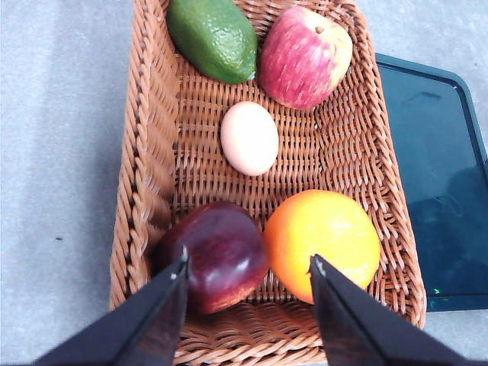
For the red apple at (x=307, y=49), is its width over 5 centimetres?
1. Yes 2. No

1

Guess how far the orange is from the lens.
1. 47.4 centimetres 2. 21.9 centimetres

2

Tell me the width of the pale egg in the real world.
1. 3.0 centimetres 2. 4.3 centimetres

2

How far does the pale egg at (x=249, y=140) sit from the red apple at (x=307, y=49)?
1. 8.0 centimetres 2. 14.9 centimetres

1

